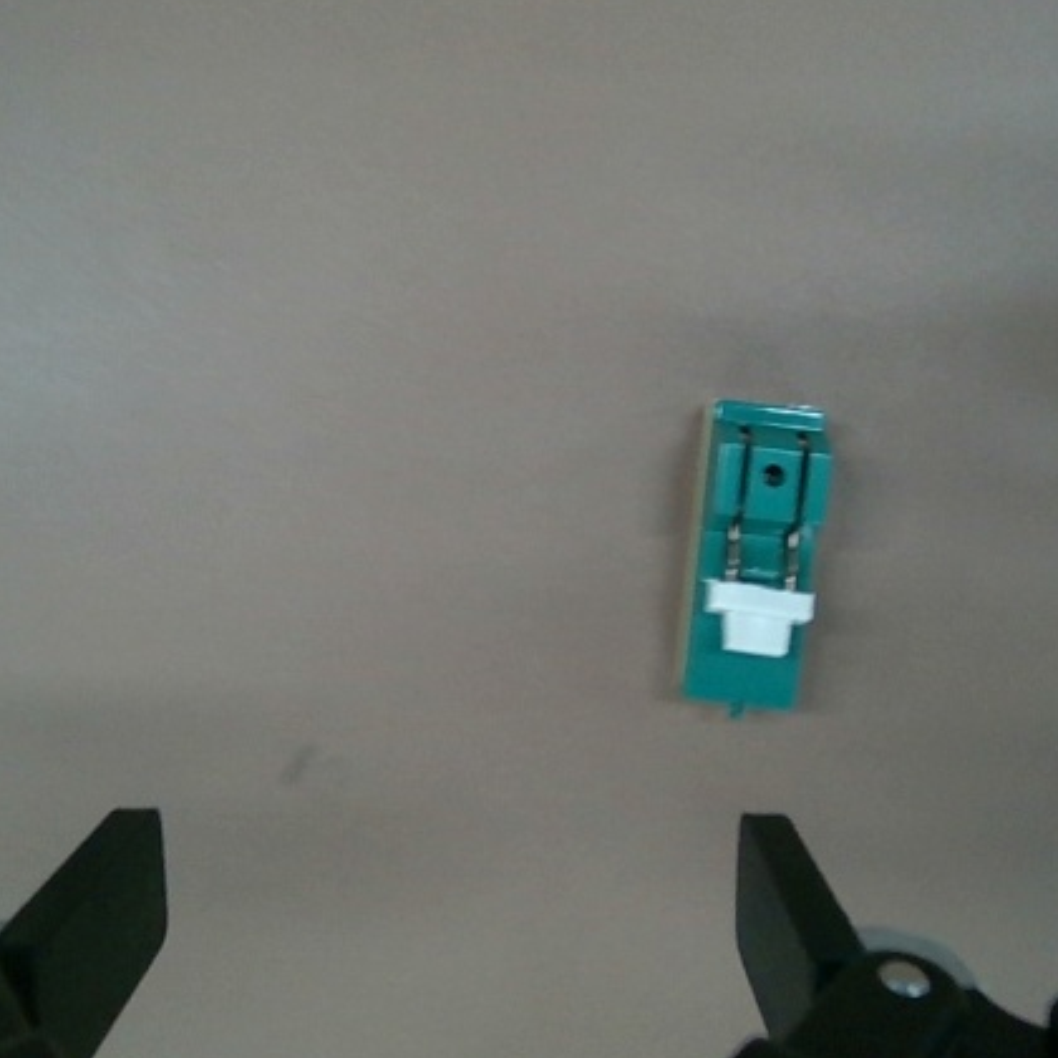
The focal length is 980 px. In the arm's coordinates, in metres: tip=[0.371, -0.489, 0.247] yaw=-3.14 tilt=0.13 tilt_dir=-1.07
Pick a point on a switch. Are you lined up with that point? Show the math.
Switch: pixel (756, 555)
Spot straight below the gripper: (526, 659)
Gap right in the picture: about 0.092 m
Gap up in the picture: about 0.044 m
Picture right, in the arm's axes = (cos(yaw), sin(yaw)) = (cos(-3.14), sin(-3.14)) = (-1.000, -0.002)
Picture up, in the arm's axes = (-sin(yaw), cos(yaw)) = (0.002, -1.000)
Move = gap right * picture right + gap up * picture up = 0.092 * (-1.000, -0.002) + 0.044 * (0.002, -1.000) = (-0.092, -0.044) m
Goal = tip + move = (0.371, -0.489) + (-0.092, -0.044) = (0.279, -0.533) m
Length of the move = sqrt((-0.092)^2 + (-0.044)^2) = 0.102 m
Lined up (within 0.02 m)? 0.102 >= 0.02, so no
